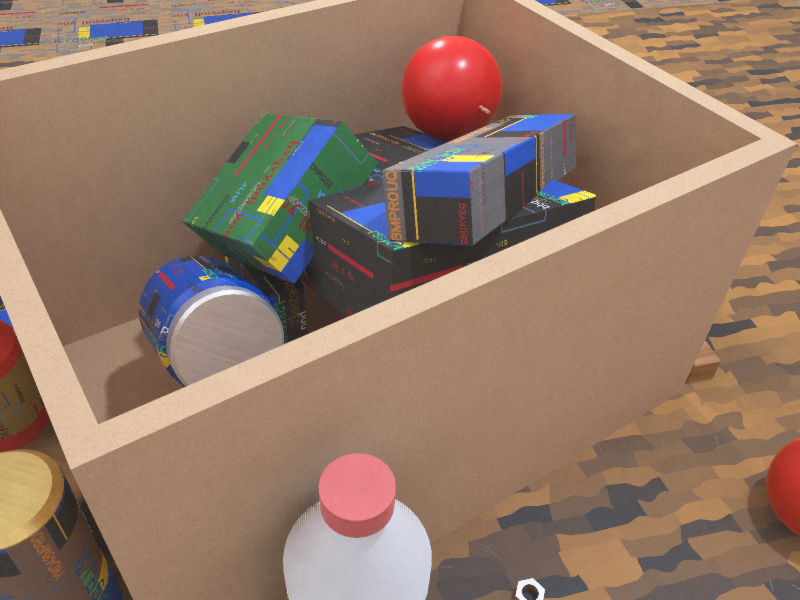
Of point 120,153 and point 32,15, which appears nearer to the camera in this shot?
point 120,153

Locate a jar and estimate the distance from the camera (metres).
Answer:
[205,318], 0.425 metres

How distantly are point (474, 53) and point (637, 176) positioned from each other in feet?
0.468

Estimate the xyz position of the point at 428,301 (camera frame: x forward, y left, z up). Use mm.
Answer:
(316, -12, -1)

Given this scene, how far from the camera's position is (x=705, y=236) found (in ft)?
1.393

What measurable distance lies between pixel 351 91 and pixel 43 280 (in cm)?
26.8

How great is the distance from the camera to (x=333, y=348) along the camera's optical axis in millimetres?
295

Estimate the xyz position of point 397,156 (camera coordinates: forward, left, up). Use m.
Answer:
(0.532, 0.002, 0.102)

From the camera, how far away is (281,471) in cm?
32.5

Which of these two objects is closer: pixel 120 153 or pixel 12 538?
pixel 12 538

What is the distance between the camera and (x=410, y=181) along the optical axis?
37.3cm

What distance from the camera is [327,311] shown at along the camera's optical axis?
615mm

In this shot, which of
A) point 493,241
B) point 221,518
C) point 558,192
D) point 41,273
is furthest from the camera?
point 41,273

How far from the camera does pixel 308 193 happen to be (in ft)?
1.475

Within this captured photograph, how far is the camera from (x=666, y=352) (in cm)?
50.2

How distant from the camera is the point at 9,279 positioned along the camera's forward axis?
31.6 cm

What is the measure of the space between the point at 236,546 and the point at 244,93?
32.5cm

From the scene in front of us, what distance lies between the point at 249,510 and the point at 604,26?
927mm
